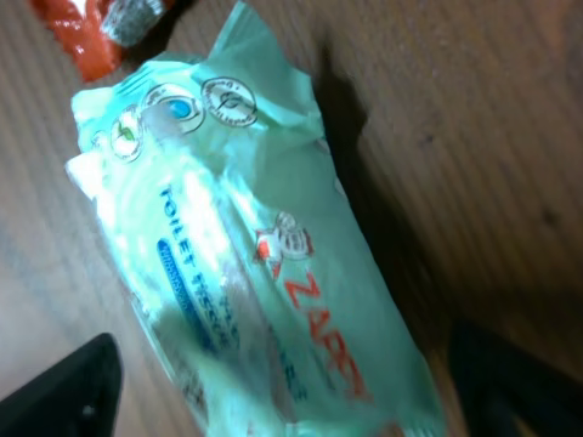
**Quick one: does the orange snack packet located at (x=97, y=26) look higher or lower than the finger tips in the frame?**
higher

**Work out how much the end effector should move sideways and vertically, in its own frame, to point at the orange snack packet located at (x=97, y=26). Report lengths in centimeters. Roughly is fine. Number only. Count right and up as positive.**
(-5, 7)

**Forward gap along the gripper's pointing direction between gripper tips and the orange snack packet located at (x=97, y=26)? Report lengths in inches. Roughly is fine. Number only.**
2

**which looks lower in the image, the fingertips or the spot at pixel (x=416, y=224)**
the fingertips

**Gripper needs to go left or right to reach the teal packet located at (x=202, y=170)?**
left

